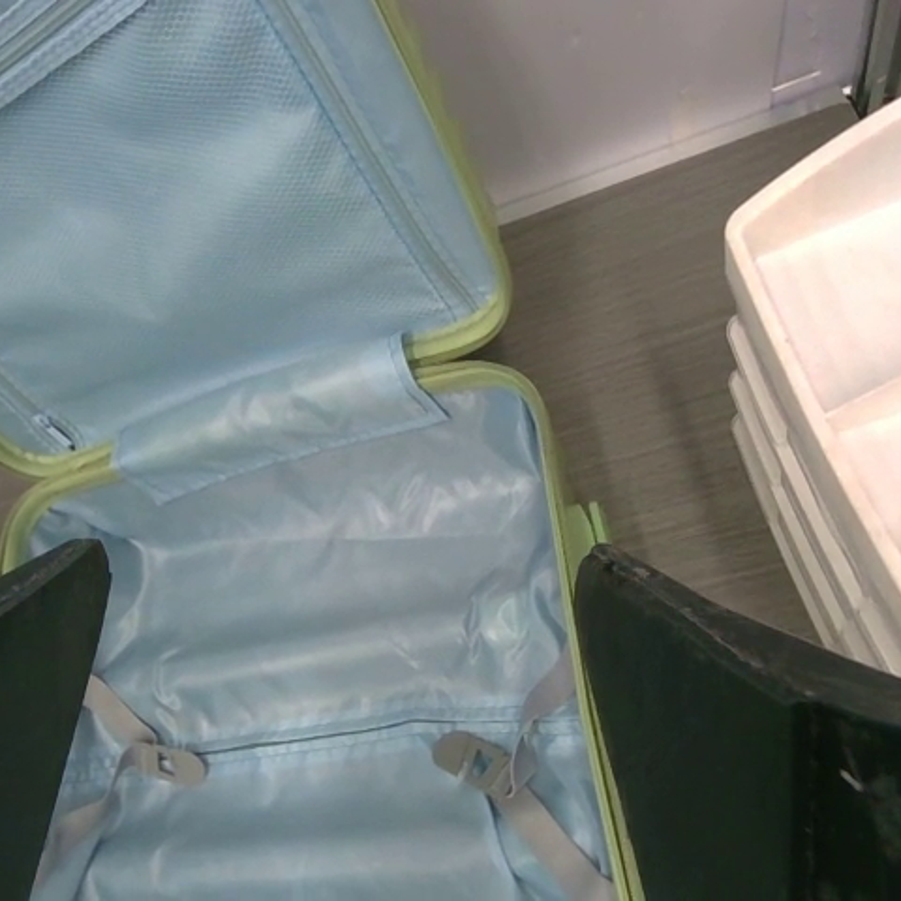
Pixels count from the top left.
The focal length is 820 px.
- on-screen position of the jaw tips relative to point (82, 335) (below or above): Below
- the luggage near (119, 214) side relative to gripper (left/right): Left
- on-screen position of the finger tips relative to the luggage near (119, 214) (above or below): Below
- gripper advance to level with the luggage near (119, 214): 0.342 m
